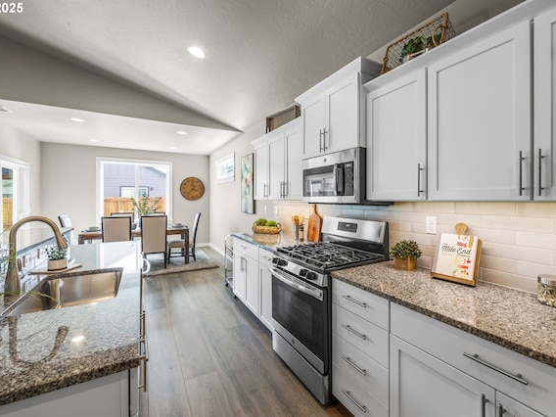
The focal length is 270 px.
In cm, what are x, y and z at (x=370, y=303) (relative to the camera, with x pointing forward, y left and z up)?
(146, -51, -53)

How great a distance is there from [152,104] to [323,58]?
121 inches

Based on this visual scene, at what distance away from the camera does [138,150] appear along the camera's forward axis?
7.05 metres

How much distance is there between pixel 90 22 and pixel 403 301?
4.03 metres

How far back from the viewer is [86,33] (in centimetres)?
327

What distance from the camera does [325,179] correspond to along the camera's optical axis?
2286mm

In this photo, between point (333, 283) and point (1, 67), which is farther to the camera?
point (1, 67)

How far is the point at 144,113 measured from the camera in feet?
14.2

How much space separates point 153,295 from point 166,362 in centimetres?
176

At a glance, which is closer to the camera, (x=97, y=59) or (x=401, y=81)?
(x=401, y=81)

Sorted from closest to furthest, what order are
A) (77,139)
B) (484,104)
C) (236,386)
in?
(484,104) → (236,386) → (77,139)

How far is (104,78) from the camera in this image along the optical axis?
4106 mm

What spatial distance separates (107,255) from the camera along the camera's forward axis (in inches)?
85.9

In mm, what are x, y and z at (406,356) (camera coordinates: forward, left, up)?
(1287, -631, -724)

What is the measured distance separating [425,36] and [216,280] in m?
4.16

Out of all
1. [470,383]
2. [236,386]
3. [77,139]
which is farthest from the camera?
[77,139]

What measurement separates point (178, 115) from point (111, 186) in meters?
3.64

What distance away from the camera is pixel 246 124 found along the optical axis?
15.3 feet

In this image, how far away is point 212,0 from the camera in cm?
230

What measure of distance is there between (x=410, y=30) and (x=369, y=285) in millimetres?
1881

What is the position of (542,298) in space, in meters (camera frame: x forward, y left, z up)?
(1.16, -1.20, -0.41)

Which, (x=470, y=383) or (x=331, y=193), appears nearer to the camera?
(x=470, y=383)

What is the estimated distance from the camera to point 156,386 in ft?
6.77
